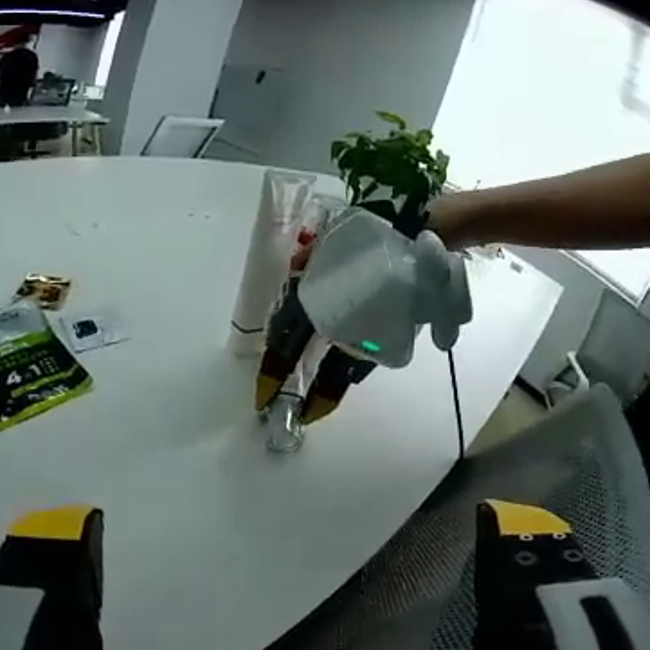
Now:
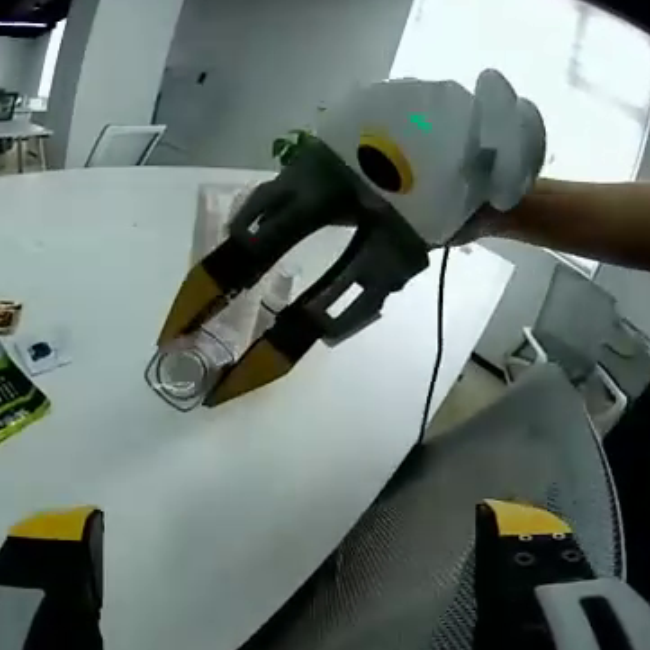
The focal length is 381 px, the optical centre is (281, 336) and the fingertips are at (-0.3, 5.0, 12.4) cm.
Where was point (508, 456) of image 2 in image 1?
[551, 473]
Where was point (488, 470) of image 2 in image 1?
[529, 487]
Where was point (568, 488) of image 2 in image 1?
[614, 506]
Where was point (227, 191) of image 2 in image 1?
[293, 182]
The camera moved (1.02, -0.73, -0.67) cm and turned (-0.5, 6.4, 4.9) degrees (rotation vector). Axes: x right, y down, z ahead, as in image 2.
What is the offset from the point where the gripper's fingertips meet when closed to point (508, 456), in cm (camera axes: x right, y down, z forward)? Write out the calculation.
Match in image 1: (551, 473)
Lens distortion: too large to triangulate
Depth by eye ≈ 25.8 cm
Right of the camera ≈ 18.4 cm
Down from the camera ≈ 9.7 cm
From the fingertips = (right, down, depth) - fingertips = (18.4, 9.7, 25.8) - (-0.3, 5.0, 12.4) = (18.7, 4.7, 13.4) cm
Would closing now pinch that exact spot? no
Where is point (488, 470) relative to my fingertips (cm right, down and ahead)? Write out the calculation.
Match in image 1: (529, 487)
Lens distortion: too large to triangulate
Depth by eye ≈ 26.5 cm
Right of the camera ≈ 17.0 cm
Down from the camera ≈ 11.0 cm
From the fingertips = (right, down, depth) - fingertips = (17.0, 11.0, 26.5) - (-0.3, 5.0, 12.4) = (17.3, 6.0, 14.1) cm
Would closing now pinch that exact spot? no
